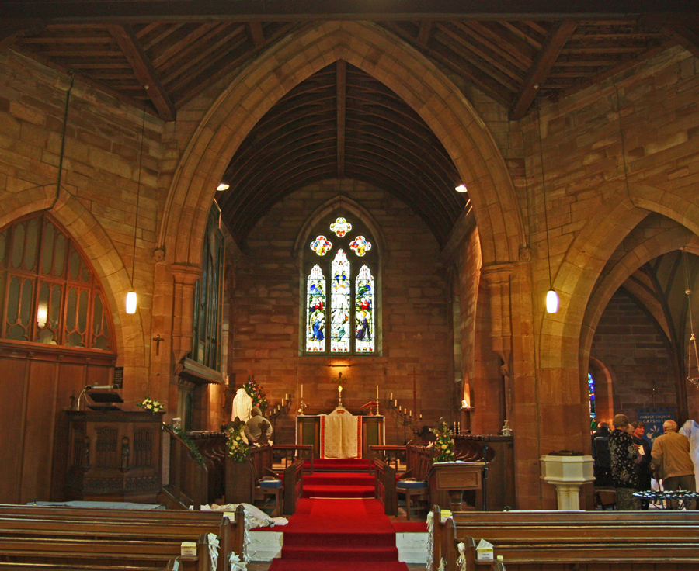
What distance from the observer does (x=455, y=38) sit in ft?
28.2

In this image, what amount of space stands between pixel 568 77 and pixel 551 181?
1.29m

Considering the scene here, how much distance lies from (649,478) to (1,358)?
7.46 m

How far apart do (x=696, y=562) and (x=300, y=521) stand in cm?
473

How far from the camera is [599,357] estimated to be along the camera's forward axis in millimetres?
13805

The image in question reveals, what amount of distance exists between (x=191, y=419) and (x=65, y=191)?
5478 mm

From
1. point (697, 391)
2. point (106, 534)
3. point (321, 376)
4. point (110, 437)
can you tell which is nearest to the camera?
point (106, 534)

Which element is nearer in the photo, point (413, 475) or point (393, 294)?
point (413, 475)

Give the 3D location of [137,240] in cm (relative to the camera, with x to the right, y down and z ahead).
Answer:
(-273, -58, 865)

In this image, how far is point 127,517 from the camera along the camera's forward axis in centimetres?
447

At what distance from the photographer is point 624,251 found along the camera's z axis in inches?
337

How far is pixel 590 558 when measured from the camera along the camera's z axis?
3.57 metres

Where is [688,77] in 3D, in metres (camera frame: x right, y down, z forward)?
(3.58, -2.20, 7.10)

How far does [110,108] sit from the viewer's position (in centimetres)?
862

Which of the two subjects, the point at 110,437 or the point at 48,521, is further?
the point at 110,437

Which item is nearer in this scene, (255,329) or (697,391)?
(697,391)

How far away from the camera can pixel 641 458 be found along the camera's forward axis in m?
8.20

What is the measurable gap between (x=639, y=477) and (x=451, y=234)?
23.2 feet

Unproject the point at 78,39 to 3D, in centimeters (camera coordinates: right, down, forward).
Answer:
(-299, -271, 741)

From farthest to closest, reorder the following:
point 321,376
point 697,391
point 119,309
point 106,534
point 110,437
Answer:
point 321,376 > point 697,391 > point 119,309 > point 110,437 > point 106,534

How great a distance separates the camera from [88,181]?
27.0 ft

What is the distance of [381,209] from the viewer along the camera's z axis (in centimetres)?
1611

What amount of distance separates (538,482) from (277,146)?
807cm
